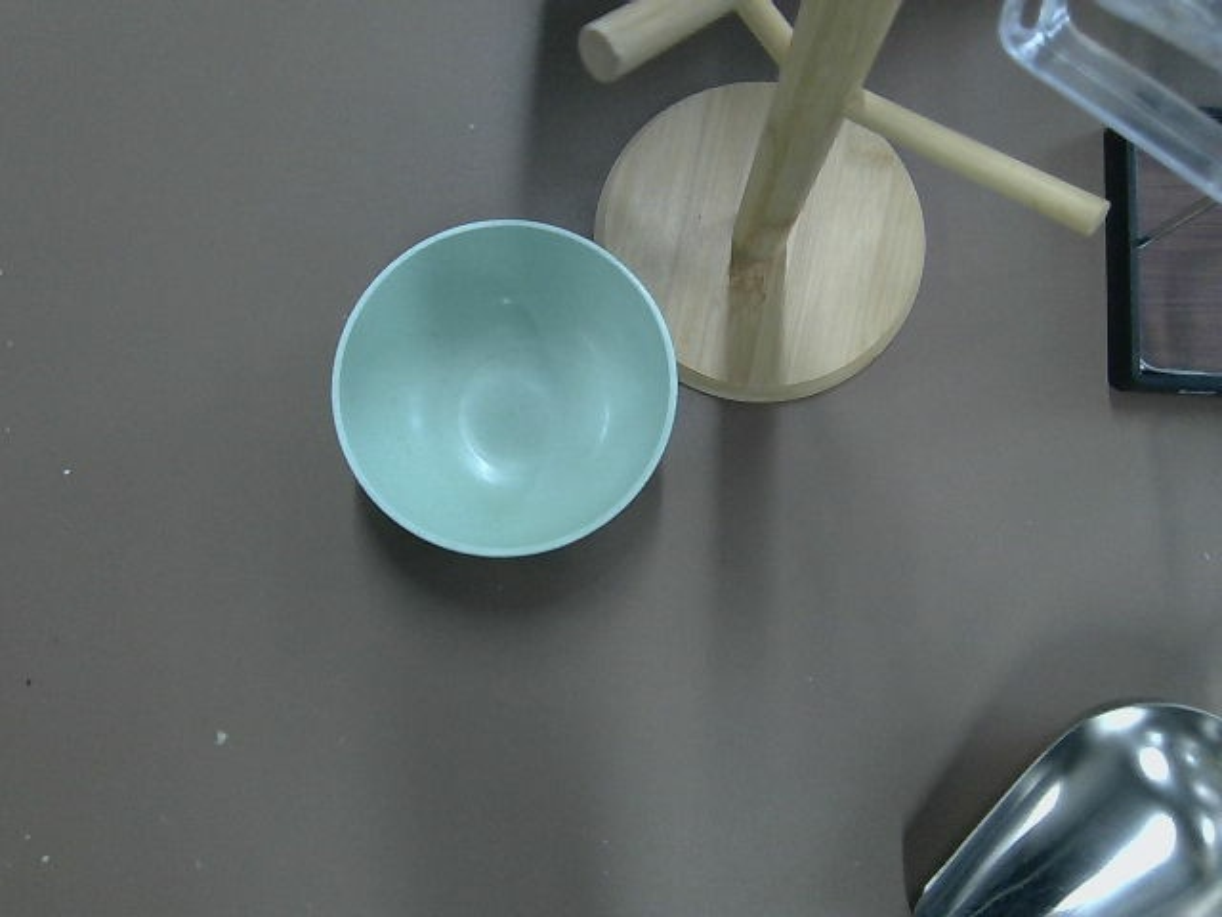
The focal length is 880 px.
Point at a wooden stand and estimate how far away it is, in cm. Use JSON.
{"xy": [766, 214], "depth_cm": 34.8}
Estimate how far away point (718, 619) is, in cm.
38.2
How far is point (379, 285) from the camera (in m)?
0.347
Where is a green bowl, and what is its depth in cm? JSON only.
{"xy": [506, 381], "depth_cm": 38.9}
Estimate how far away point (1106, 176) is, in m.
0.409
